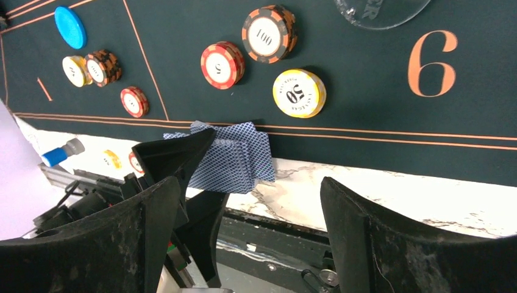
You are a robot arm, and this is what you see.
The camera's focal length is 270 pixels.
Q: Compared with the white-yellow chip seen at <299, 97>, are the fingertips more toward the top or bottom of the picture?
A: The fingertips are nearer the bottom of the picture than the white-yellow chip seen at <299, 97>.
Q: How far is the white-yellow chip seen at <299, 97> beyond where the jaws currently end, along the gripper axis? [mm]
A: The forward offset of the white-yellow chip seen at <299, 97> from the gripper's fingertips along the gripper's pointing direction is 87 millimetres.
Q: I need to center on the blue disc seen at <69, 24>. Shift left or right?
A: To reach the blue disc seen at <69, 24>, the hand has to go left.
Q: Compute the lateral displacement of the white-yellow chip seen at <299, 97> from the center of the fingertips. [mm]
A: Relative to the jaws, the side-to-side position of the white-yellow chip seen at <299, 97> is 37 millimetres right.
